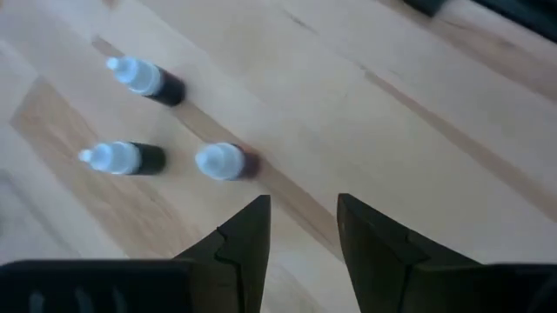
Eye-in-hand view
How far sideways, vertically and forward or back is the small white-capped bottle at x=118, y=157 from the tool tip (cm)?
left: 9.4, then up: 0.6, then forward: 4.0

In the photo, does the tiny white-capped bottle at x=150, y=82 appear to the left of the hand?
Yes.

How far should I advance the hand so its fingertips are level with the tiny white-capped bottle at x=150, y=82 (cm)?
5.8

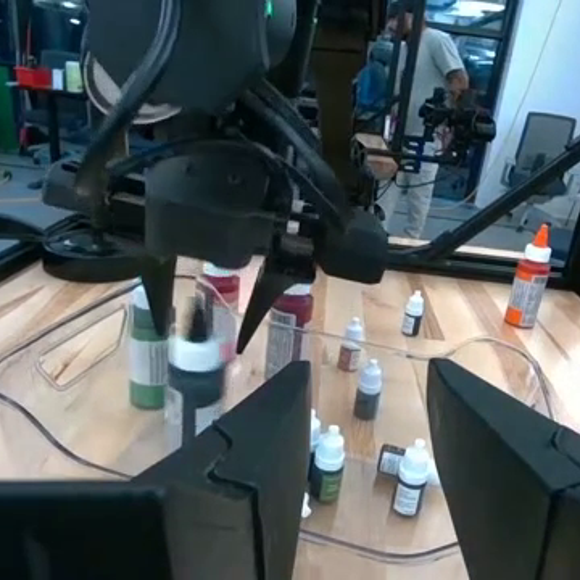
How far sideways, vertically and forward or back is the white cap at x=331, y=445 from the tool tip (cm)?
left: 0.8, then down: 13.8, then forward: 17.0

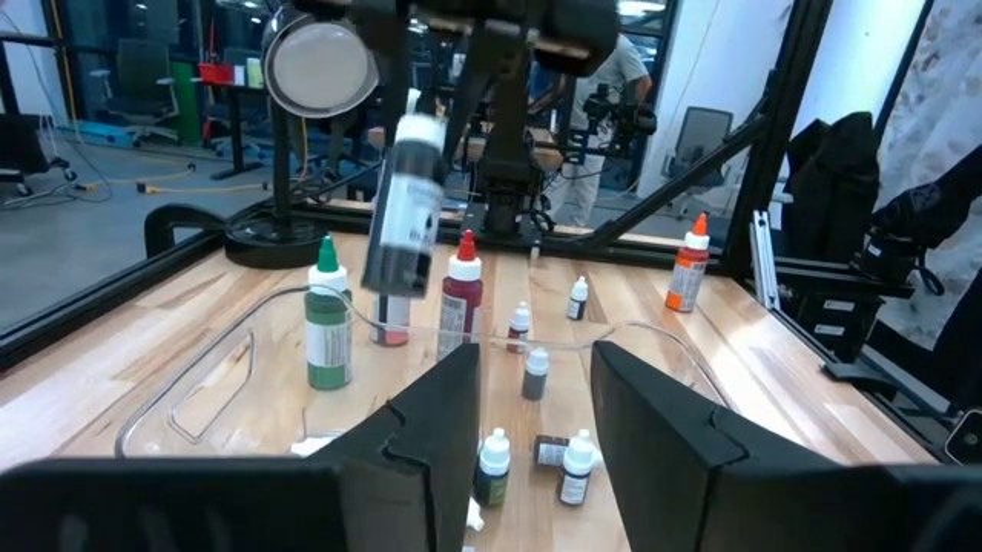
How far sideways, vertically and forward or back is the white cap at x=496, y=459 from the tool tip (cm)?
left: 1.0, then down: 14.6, then forward: 14.6

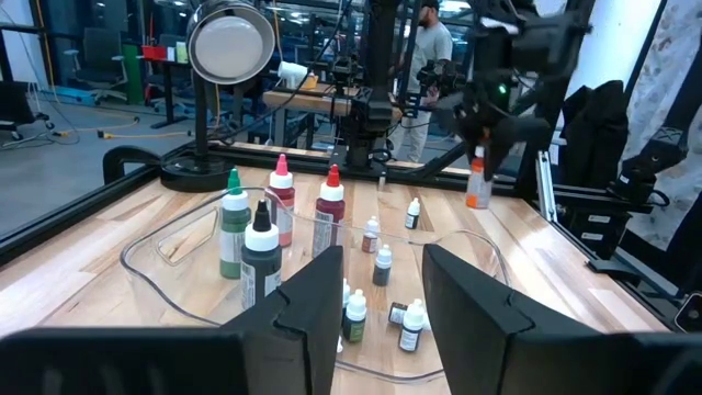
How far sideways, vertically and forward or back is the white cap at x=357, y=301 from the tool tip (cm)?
left: 0.8, then down: 13.7, then forward: 17.1

